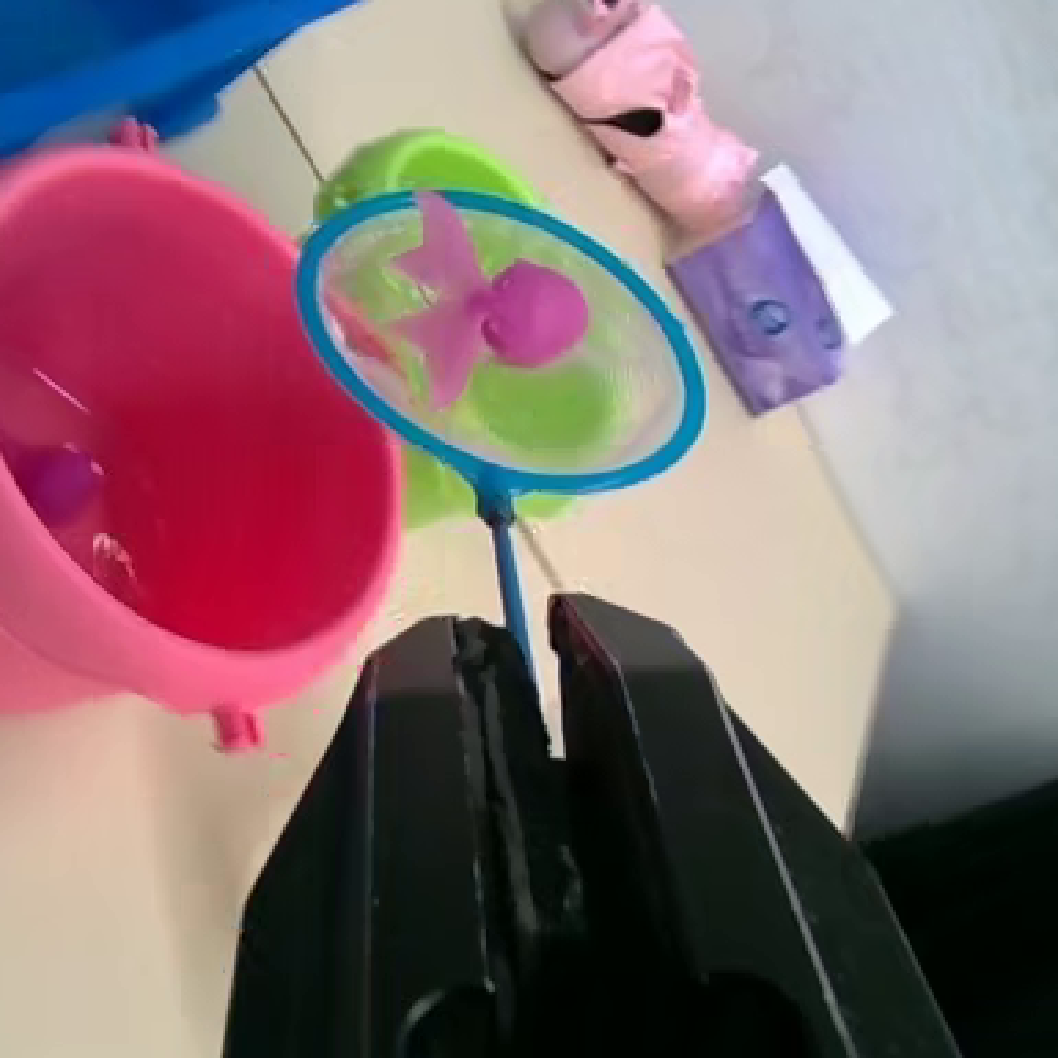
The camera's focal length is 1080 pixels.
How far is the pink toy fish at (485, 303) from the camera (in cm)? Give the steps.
True span ≈ 3.5 cm
Endpoints: (430, 193), (516, 366)
Apparent span = √((516 - 430)² + (366 - 193)²) = 193 px
Distance from the camera = focal length × true span / apparent span = 1080 × 3.5 / 193 = 19.6 cm
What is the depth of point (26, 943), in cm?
22.4
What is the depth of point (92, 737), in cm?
24.7
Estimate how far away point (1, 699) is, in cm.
22.2
